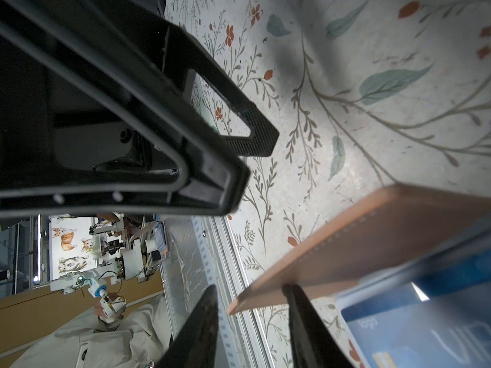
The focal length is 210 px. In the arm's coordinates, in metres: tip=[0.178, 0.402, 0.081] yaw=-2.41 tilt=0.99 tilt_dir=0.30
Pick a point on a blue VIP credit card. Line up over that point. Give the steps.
Blue VIP credit card: pixel (474, 315)
Going straight down, the gripper lands at: (252, 297)
Offset right in the picture: about 0.063 m
Offset up in the picture: about 0.003 m
Picture right, in the arm's axes = (cos(yaw), sin(yaw)) = (cos(-2.41), sin(-2.41)) = (-0.744, -0.668)
Picture up, in the arm's axes = (-sin(yaw), cos(yaw)) = (0.668, -0.744)
Move = offset right * picture right + offset up * picture up = 0.063 * (-0.744, -0.668) + 0.003 * (0.668, -0.744) = (-0.045, -0.044) m
Goal = tip + move = (0.178, 0.402) + (-0.045, -0.044) = (0.133, 0.358) m
Length of the move = sqrt((-0.045)^2 + (-0.044)^2) = 0.063 m
Lined up before moving (within 0.02 m)? 0.063 >= 0.02, so no
